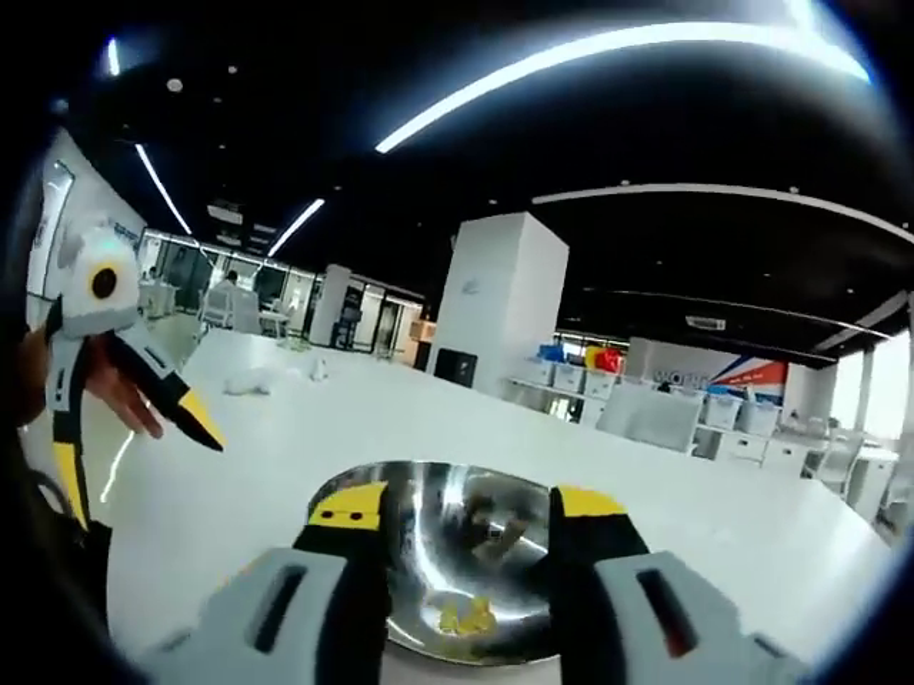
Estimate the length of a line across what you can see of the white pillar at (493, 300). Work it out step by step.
Real size: about 135.3 cm
Opposite edges: (444, 289), (556, 314)
Apparent size = sqrt((556 - 444)^2 + (314 - 289)^2) = 115 px
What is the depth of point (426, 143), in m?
2.405
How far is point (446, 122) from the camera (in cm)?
207.2
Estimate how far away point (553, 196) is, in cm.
282.0
